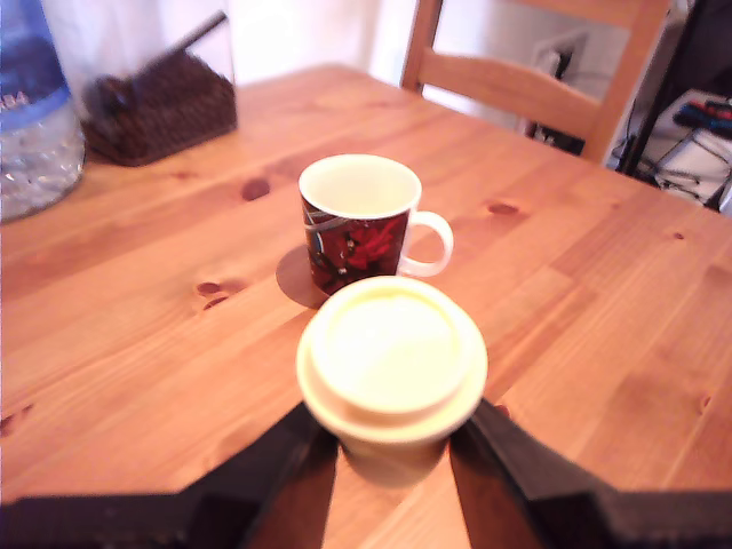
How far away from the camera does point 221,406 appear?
0.999 ft

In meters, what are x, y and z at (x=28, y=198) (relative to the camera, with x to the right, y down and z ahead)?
(-0.281, -0.064, 0.436)

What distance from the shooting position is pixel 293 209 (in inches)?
18.62

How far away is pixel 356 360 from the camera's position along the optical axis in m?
0.089

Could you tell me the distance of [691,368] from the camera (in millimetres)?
349

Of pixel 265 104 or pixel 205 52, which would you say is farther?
pixel 265 104

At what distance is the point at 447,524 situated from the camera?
0.851 feet

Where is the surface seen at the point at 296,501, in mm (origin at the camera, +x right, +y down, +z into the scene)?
(-12, 40, 93)

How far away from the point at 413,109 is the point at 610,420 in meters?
0.479

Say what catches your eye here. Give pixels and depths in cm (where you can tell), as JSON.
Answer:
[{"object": "table", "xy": [137, 343], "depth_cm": 33.9}, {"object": "cream coffee capsule", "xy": [392, 357], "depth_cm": 8.9}, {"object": "coffee cup", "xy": [359, 220]}]

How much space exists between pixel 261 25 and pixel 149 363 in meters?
0.533

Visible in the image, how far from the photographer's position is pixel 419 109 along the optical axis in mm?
676

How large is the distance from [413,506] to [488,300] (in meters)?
0.174

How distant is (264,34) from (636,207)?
513 mm

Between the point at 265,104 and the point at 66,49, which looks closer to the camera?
the point at 66,49

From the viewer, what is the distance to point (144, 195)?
1.574 ft

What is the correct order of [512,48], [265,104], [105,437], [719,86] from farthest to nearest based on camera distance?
1. [719,86]
2. [512,48]
3. [265,104]
4. [105,437]

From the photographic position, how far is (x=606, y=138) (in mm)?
666
